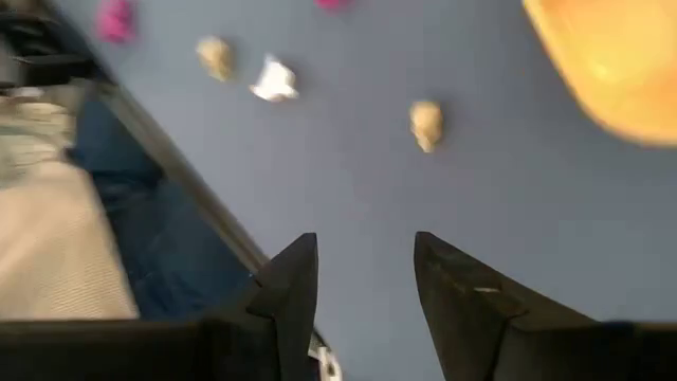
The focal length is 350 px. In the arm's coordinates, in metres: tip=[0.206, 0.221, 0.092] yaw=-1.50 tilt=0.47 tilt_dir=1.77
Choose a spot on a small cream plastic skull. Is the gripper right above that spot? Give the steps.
Small cream plastic skull: at (426, 111)
Going straight down, the gripper lands at: (435, 160)
Error right in the image ≈ -0.006 m
Error up in the image ≈ 0.027 m
Image right, in the arm's axes = (cos(yaw), sin(yaw)) = (cos(-1.50), sin(-1.50)) = (0.071, -0.997)
Image up, in the arm's axes = (-sin(yaw), cos(yaw)) = (0.997, 0.071)
Move = error right * image right + error up * image up = -0.006 * (0.071, -0.997) + 0.027 * (0.997, 0.071) = (0.026, 0.008) m
Goal = tip + move = (0.206, 0.221) + (0.026, 0.008) = (0.232, 0.229) m
Distance to move = sqrt(0.026^2 + 0.008^2) = 0.027 m
Lined up (within 0.02 m)? 0.027 >= 0.02, so no
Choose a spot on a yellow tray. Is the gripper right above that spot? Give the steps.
Yellow tray: at (609, 37)
Going straight down, the gripper lands at: (435, 160)
Error right in the image ≈ 0.062 m
Error up in the image ≈ 0.062 m
Image right, in the arm's axes = (cos(yaw), sin(yaw)) = (cos(-1.50), sin(-1.50)) = (0.071, -0.997)
Image up, in the arm's axes = (-sin(yaw), cos(yaw)) = (0.997, 0.071)
Move = error right * image right + error up * image up = 0.062 * (0.071, -0.997) + 0.062 * (0.997, 0.071) = (0.066, -0.057) m
Goal = tip + move = (0.206, 0.221) + (0.066, -0.057) = (0.272, 0.164) m
Distance to move = sqrt(0.066^2 + (-0.057)^2) = 0.087 m
Lined up (within 0.02 m)? 0.087 >= 0.02, so no
